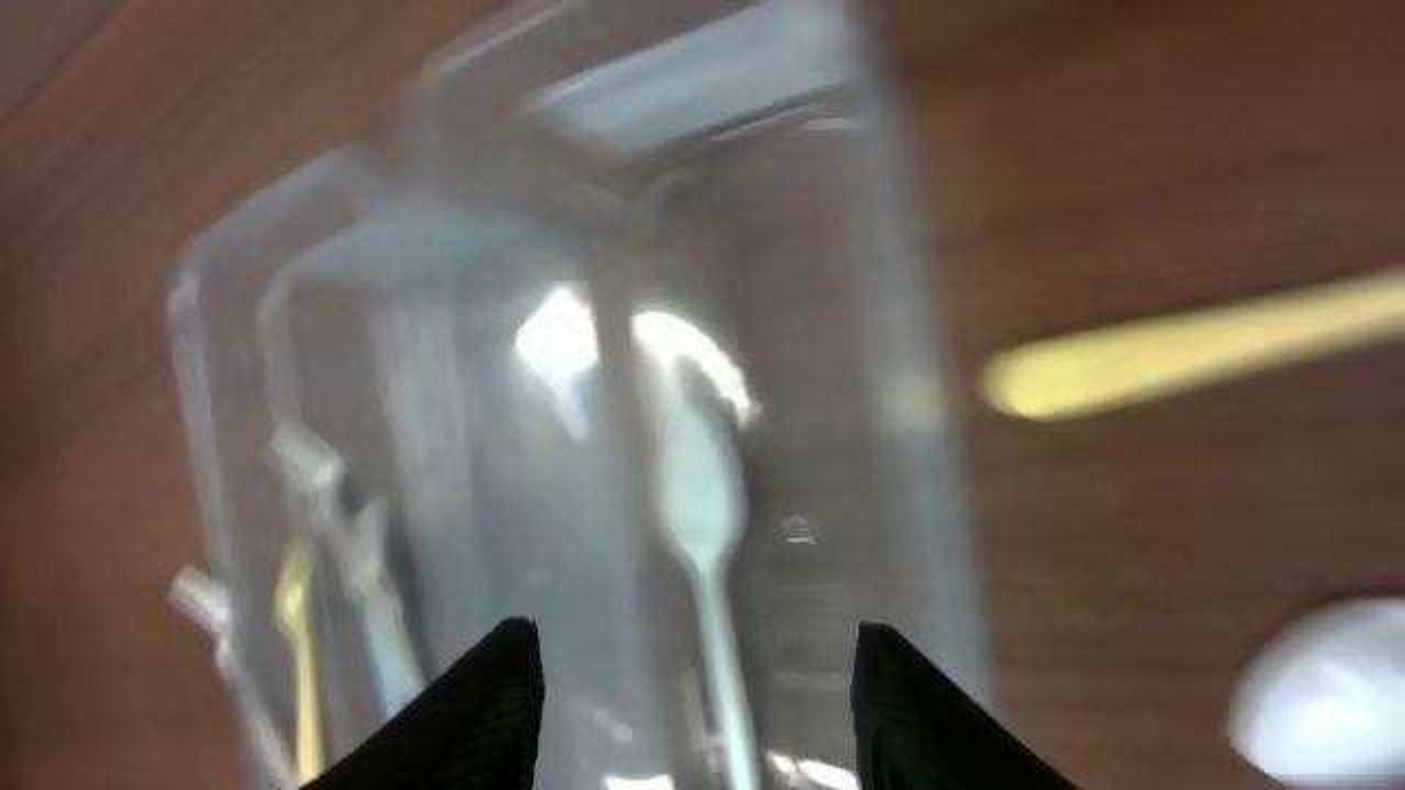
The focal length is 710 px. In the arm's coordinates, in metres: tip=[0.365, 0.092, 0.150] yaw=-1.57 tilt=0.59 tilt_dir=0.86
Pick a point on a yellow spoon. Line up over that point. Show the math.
Yellow spoon: at (1081, 374)
Spot straight below the gripper: (917, 473)
Gap right in the picture ~ 0.048 m
Gap up in the picture ~ 0.035 m
Picture right, in the arm's axes = (cos(yaw), sin(yaw)) = (cos(-1.57), sin(-1.57)) = (0.001, -1.000)
Picture up, in the arm's axes = (-sin(yaw), cos(yaw)) = (1.000, 0.001)
Move = gap right * picture right + gap up * picture up = 0.048 * (0.001, -1.000) + 0.035 * (1.000, 0.001) = (0.035, -0.048) m
New position = tip + move = (0.365, 0.092) + (0.035, -0.048) = (0.400, 0.044) m
Length of the move = sqrt(0.035**2 + (-0.048)**2) = 0.059 m
Lined up before the move (within 0.02 m)? 0.059 >= 0.02, so no
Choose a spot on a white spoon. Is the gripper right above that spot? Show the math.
White spoon: at (699, 475)
Spot straight below the gripper: (917, 473)
Gap right in the picture ~ -0.082 m
Gap up in the picture ~ -0.008 m
Picture right, in the arm's axes = (cos(yaw), sin(yaw)) = (cos(-1.57), sin(-1.57)) = (0.001, -1.000)
Picture up, in the arm's axes = (-sin(yaw), cos(yaw)) = (1.000, 0.001)
Move = gap right * picture right + gap up * picture up = -0.082 * (0.001, -1.000) + (-0.008) * (1.000, 0.001) = (-0.008, 0.082) m
New position = tip + move = (0.365, 0.092) + (-0.008, 0.082) = (0.357, 0.174) m
Length of the move = sqrt((-0.008)**2 + 0.082**2) = 0.082 m
Lined up (within 0.02 m)? 0.082 >= 0.02, so no
